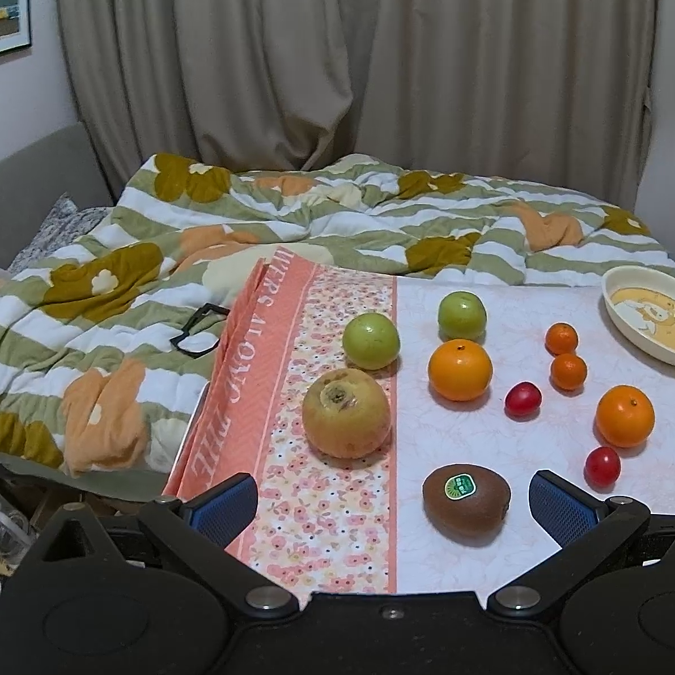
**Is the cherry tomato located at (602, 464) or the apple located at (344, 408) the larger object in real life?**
apple

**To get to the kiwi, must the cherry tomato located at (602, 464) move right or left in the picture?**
left

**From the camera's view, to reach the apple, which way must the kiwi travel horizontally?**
left

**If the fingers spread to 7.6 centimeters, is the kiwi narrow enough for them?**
yes

